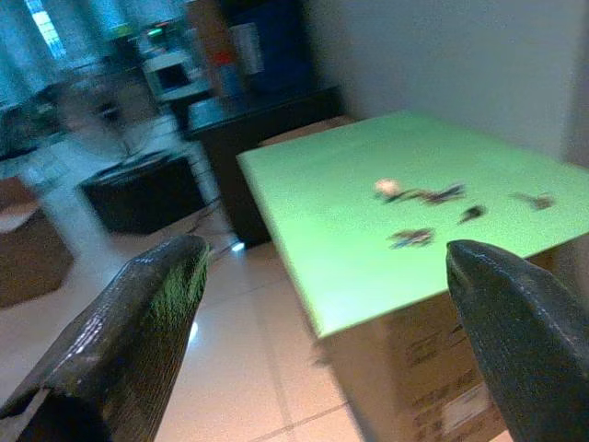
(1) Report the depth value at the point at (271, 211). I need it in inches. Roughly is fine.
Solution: 25 inches
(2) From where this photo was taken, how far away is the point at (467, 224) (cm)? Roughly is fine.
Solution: 52 centimetres
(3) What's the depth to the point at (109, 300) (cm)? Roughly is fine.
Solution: 7 centimetres
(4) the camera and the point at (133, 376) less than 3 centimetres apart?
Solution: No
